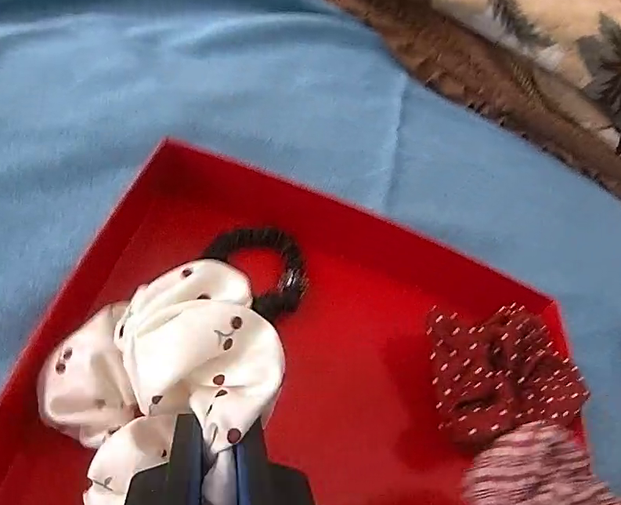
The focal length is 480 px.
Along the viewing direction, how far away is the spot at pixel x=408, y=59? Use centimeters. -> 50.0 cm
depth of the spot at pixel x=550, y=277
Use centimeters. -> 33.5 cm
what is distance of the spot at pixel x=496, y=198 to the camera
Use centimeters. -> 38.5 cm
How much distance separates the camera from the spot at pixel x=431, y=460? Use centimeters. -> 19.1 cm
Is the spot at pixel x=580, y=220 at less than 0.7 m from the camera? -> yes
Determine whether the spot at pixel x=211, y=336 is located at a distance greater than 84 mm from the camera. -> yes
